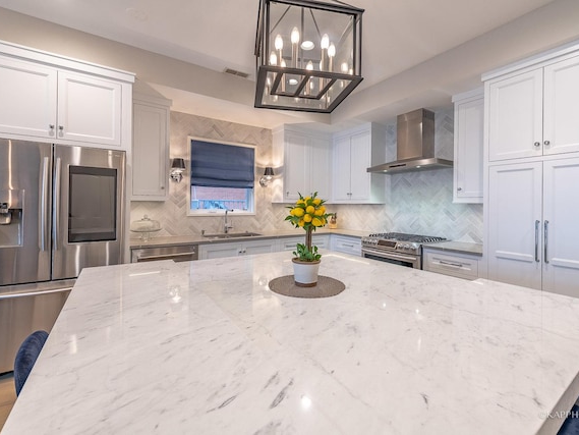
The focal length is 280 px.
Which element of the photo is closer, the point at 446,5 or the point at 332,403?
the point at 332,403

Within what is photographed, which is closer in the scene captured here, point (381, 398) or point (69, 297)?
point (381, 398)

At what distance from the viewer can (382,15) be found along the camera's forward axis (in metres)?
2.14

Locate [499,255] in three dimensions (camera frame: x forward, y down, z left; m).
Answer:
(2.30, 0.32, -1.77)

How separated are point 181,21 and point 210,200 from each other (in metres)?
2.10

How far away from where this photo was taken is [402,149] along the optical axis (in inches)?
135

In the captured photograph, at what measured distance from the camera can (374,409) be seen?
523 mm

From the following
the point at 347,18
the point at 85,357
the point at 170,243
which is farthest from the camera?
the point at 170,243

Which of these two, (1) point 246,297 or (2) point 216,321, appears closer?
(2) point 216,321

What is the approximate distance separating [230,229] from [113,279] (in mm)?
2508

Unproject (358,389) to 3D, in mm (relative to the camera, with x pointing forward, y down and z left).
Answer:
(581, 361, -146)

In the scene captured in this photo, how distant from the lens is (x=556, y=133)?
199 cm

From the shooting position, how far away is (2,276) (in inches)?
80.5

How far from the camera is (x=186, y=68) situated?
2909mm

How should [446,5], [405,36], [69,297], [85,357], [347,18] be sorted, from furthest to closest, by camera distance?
[405,36] → [446,5] → [347,18] → [69,297] → [85,357]

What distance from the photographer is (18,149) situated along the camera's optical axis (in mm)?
2068

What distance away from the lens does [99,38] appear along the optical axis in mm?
2497

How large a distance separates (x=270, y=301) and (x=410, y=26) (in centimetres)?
248

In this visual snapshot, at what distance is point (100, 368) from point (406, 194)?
3781mm

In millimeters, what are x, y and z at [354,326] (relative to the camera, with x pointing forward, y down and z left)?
(907, 357, -215)

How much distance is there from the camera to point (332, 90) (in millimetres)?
1546

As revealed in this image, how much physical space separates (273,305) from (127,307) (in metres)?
0.54

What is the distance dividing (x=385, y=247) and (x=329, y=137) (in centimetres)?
212
